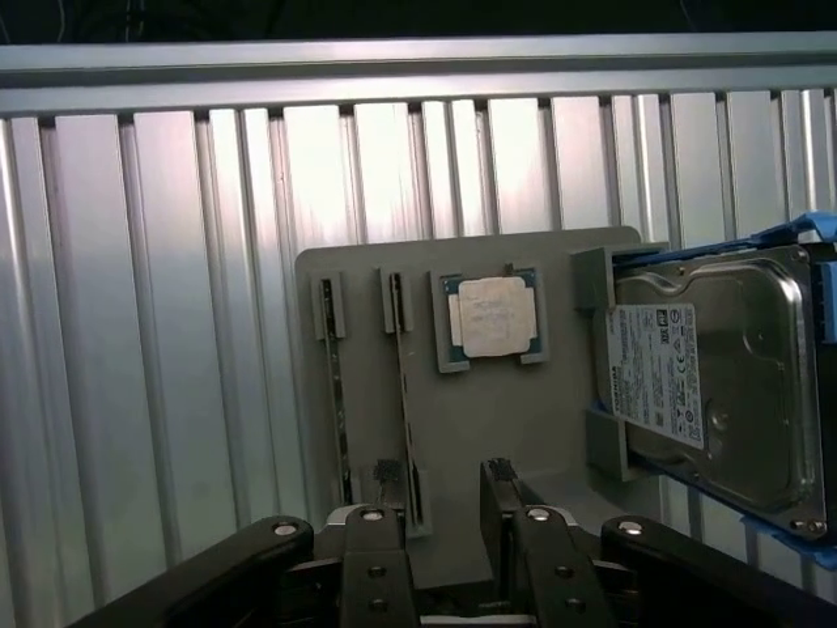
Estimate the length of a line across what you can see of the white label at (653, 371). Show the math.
Physical size ≈ 6.1 cm
Edge pixels: (649, 305), (658, 433)
Size in the image = sqrt((658 - 649)^2 + (433 - 305)^2) = 128 px
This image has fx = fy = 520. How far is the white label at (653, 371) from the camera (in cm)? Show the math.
Distance = focal length * physical size / size in the image = 520 * 6.1 / 128 = 24.8 cm
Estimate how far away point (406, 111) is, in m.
0.30
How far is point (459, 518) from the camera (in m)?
0.30
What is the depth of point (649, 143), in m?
0.32
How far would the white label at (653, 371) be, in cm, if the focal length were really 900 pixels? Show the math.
Distance = focal length * physical size / size in the image = 900 * 6.1 / 128 = 42.9 cm
